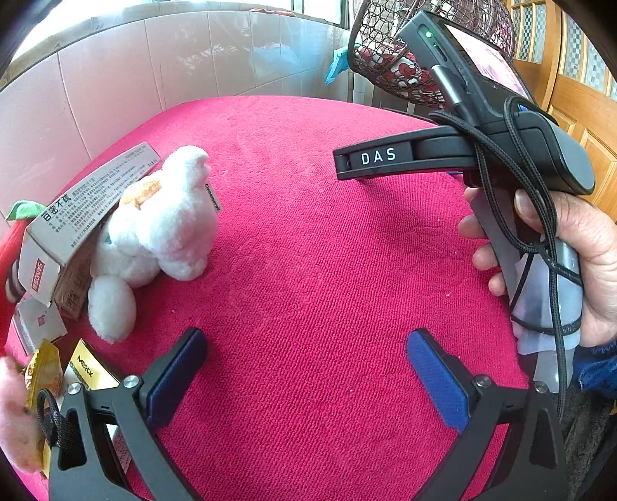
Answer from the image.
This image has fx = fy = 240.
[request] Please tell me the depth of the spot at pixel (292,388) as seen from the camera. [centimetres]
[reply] 10.1 centimetres
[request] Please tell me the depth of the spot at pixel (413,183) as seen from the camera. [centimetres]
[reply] 20.0 centimetres
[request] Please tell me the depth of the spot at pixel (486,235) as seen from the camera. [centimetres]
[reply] 12.6 centimetres
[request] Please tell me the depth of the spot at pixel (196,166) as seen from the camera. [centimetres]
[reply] 10.7 centimetres
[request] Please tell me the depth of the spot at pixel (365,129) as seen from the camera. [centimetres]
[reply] 27.5 centimetres
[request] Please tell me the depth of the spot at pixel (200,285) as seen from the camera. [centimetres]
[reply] 13.7 centimetres
